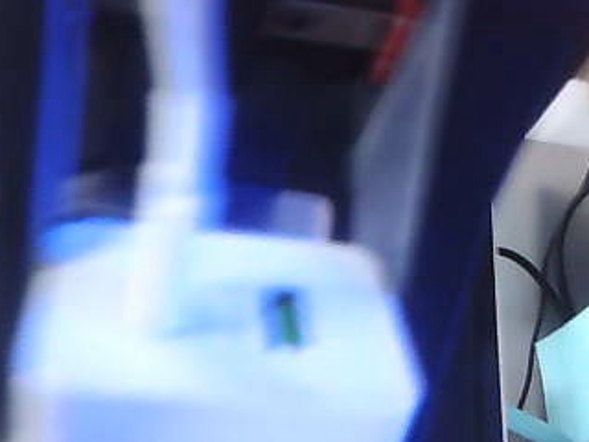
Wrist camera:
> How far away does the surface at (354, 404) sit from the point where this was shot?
3.8 in
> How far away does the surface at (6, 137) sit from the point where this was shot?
4.3 in
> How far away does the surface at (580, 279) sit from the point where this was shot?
25.2 in
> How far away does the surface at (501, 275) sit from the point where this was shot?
24.8 in
